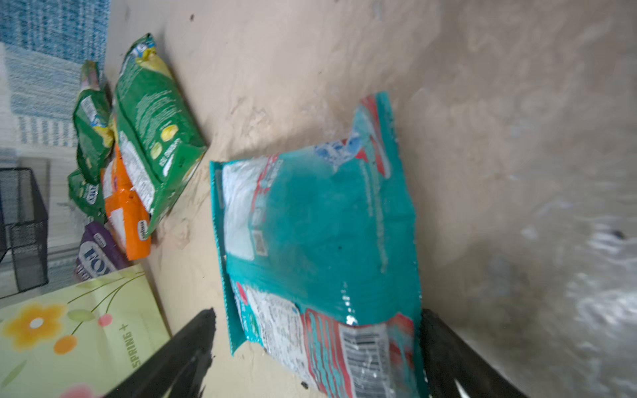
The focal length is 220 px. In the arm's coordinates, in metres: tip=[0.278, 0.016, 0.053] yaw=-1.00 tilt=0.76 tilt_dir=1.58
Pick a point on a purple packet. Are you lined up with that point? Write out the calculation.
Purple packet: at (100, 257)
Spot straight below the gripper: (312, 324)
Gap right in the picture ≈ -0.440 m
Gap up in the picture ≈ -0.068 m (measured in the arm's xy plane; from this camera angle, the point appears above the landing spot)
Picture right, in the arm's axes = (cos(yaw), sin(yaw)) = (cos(-1.00), sin(-1.00)) = (0.540, -0.841)
Picture up, in the arm's axes = (-sin(yaw), cos(yaw)) = (0.841, 0.540)
Move = gap right * picture right + gap up * picture up = -0.440 * (0.540, -0.841) + (-0.068) * (0.841, 0.540) = (-0.295, 0.333) m
Target = tip + move = (0.278, 0.016) + (-0.295, 0.333) = (-0.017, 0.349) m
Length of the move = sqrt((-0.295)^2 + 0.333^2) = 0.445 m
Lined up (within 0.02 m)? 0.445 >= 0.02, so no
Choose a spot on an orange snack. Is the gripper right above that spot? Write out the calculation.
Orange snack: at (127, 214)
Spot straight below the gripper: (312, 324)
Gap right in the picture ≈ -0.296 m
Gap up in the picture ≈ 0.013 m
Picture right, in the arm's axes = (cos(yaw), sin(yaw)) = (cos(-1.00), sin(-1.00)) = (0.540, -0.841)
Picture up, in the arm's axes = (-sin(yaw), cos(yaw)) = (0.841, 0.540)
Move = gap right * picture right + gap up * picture up = -0.296 * (0.540, -0.841) + 0.013 * (0.841, 0.540) = (-0.149, 0.256) m
Target = tip + move = (0.278, 0.016) + (-0.149, 0.256) = (0.129, 0.272) m
Length of the move = sqrt((-0.149)^2 + 0.256^2) = 0.296 m
Lined up (within 0.02 m)? 0.296 >= 0.02, so no
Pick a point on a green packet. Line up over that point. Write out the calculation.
Green packet: at (91, 112)
Spot straight below the gripper: (312, 324)
Gap right in the picture ≈ -0.419 m
Gap up in the picture ≈ 0.147 m
Picture right, in the arm's axes = (cos(yaw), sin(yaw)) = (cos(-1.00), sin(-1.00)) = (0.540, -0.841)
Picture up, in the arm's axes = (-sin(yaw), cos(yaw)) = (0.841, 0.540)
Move = gap right * picture right + gap up * picture up = -0.419 * (0.540, -0.841) + 0.147 * (0.841, 0.540) = (-0.103, 0.432) m
Target = tip + move = (0.278, 0.016) + (-0.103, 0.432) = (0.175, 0.448) m
Length of the move = sqrt((-0.103)^2 + 0.432^2) = 0.444 m
Lined up to begin with (within 0.02 m)? 0.444 >= 0.02, so no
